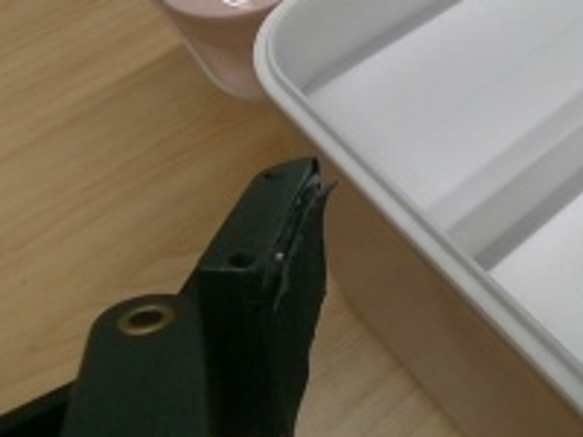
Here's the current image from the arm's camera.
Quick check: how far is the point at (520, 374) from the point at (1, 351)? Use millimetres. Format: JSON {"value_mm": 225}
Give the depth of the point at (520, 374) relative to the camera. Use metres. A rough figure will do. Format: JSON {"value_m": 0.12}
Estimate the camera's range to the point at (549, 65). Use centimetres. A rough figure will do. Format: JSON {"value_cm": 17}
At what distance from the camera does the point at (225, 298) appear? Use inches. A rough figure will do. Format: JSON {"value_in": 3}
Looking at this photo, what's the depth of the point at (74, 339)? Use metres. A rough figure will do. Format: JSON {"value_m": 0.28}
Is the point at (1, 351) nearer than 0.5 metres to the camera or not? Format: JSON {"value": true}
